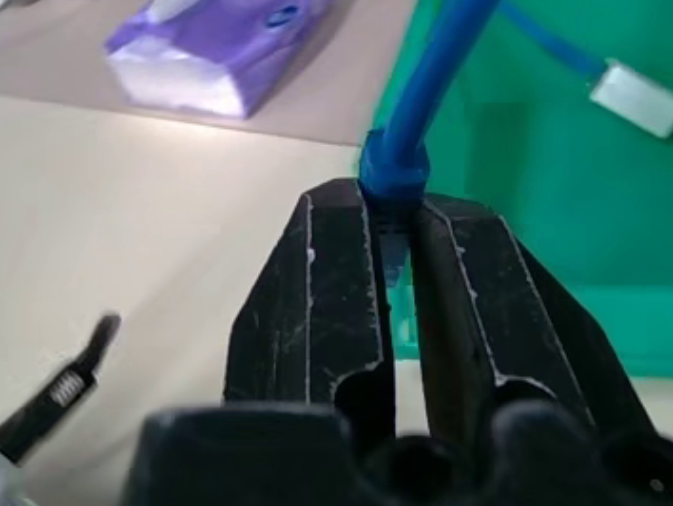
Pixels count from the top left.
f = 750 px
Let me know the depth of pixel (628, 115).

Estimated at 29.9 centimetres.

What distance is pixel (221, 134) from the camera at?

43.2 centimetres from the camera.

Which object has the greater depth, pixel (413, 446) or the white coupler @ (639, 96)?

The white coupler @ (639, 96) is deeper.

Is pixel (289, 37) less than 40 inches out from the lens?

Yes.

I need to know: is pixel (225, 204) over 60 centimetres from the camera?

No.

